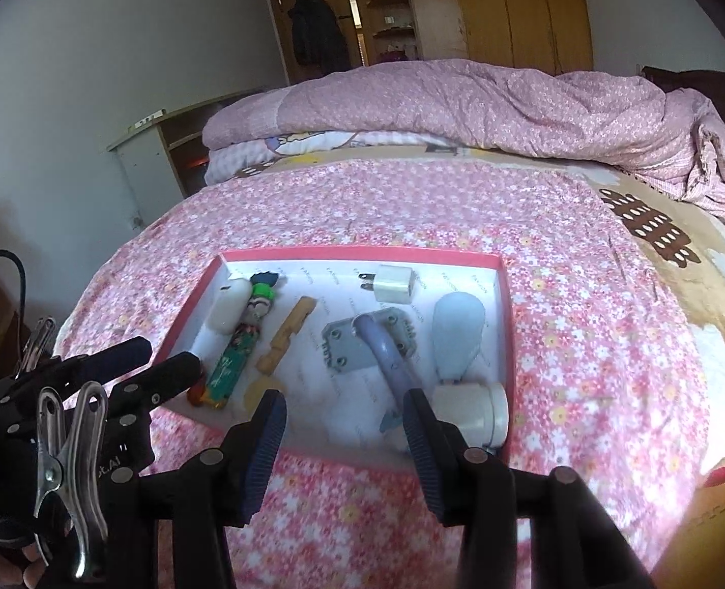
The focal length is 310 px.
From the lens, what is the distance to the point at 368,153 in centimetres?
70.0

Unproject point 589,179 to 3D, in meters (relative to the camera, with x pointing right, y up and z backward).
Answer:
(0.485, 0.254, -0.503)

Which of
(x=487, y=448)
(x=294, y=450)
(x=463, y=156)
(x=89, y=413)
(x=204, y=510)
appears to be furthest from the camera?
(x=463, y=156)

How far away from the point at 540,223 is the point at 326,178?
1.182 feet

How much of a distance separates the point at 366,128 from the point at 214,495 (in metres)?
0.80

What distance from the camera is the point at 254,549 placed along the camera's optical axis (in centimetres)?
14.7

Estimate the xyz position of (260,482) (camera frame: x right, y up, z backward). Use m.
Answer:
(-0.029, -0.053, -0.074)

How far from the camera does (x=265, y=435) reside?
86 mm

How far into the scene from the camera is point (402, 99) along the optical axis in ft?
2.15

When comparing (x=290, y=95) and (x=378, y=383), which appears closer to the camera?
(x=378, y=383)

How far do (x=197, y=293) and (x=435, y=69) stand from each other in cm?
84.6

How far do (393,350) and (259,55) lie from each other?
3204 millimetres

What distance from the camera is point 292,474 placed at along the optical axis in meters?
0.18

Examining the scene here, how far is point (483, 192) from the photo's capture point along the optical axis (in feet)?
1.44

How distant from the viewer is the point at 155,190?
124.3 centimetres

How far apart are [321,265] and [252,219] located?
216 millimetres

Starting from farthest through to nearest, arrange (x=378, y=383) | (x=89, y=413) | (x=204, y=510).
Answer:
1. (x=378, y=383)
2. (x=89, y=413)
3. (x=204, y=510)

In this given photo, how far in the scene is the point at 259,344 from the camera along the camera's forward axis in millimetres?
256

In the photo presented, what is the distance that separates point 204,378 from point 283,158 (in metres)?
0.71

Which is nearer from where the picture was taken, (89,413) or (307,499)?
(89,413)

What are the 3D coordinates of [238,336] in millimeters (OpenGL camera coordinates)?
(-106, -35, -251)

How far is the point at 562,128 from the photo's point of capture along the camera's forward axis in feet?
1.65
